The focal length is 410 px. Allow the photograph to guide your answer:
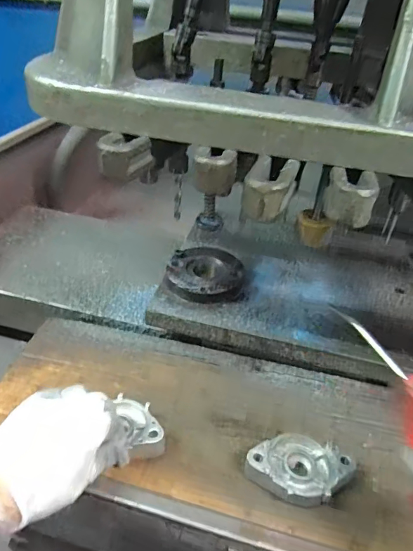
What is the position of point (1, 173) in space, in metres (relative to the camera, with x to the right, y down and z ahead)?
(-0.386, -0.193, 0.780)

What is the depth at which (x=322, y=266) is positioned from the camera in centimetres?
62.5

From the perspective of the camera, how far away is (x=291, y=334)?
1.670 ft

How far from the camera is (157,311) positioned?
52.9 centimetres

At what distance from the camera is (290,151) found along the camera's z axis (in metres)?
0.298

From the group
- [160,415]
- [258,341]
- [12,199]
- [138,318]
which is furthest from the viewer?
[12,199]

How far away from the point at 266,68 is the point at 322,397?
35.8cm

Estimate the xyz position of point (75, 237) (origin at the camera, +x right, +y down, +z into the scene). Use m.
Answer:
(-0.238, -0.068, 0.750)

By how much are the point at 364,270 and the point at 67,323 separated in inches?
17.33

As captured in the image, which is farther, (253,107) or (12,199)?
(12,199)

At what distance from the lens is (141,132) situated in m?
0.319

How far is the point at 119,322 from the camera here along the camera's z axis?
0.596m

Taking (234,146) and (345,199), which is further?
(234,146)

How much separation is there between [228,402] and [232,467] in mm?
72

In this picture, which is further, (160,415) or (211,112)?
(160,415)

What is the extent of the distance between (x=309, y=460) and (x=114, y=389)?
0.750 ft

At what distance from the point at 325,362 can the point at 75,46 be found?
0.424 meters

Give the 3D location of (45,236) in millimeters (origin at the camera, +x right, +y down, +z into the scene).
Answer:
(-293, -71, 752)

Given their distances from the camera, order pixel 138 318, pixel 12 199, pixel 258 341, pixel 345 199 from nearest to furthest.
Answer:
pixel 345 199 < pixel 258 341 < pixel 138 318 < pixel 12 199

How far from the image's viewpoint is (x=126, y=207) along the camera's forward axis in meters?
1.213

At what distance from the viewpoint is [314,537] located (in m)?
0.366

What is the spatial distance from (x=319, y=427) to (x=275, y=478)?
0.092m

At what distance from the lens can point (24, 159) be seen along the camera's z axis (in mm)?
852
